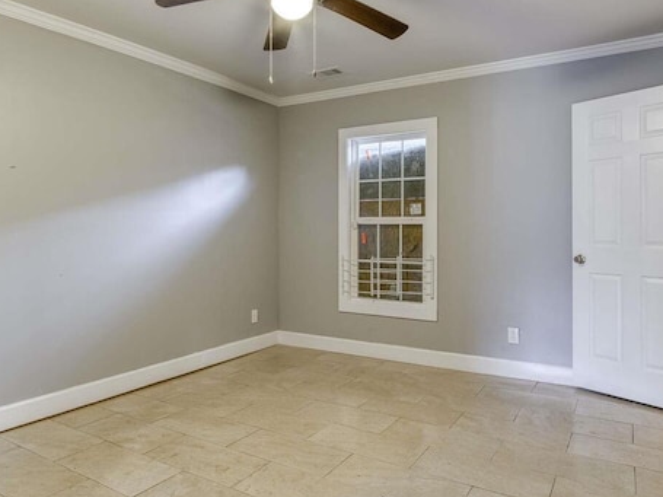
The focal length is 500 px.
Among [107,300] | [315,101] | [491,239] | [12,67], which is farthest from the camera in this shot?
[315,101]

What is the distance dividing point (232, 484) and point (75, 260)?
1.78m

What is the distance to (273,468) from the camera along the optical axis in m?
2.42

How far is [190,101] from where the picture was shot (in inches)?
154

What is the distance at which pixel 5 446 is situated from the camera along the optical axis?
259 cm

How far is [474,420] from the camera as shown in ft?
10.0

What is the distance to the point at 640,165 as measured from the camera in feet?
10.7

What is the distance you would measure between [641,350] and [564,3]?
7.23 feet

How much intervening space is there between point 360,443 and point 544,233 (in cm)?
215

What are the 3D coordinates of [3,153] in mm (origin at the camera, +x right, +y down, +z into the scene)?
(-1879, -543, 2737)

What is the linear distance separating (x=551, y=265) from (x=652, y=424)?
1.19 m

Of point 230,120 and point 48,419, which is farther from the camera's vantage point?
point 230,120

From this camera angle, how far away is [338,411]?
10.4ft

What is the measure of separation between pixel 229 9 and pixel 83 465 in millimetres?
2567

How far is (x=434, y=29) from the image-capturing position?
320 centimetres

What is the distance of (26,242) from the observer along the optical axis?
2.86 m

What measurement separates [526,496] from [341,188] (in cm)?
300

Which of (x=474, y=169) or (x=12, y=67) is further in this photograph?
(x=474, y=169)

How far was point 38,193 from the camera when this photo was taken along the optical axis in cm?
291

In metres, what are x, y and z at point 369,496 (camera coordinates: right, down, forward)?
(0.16, 1.07, 2.19)

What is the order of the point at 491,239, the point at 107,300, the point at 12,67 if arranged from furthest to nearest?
the point at 491,239 > the point at 107,300 > the point at 12,67

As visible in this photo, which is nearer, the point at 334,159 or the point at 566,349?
the point at 566,349

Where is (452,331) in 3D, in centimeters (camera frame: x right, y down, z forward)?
(100, 68, 418)
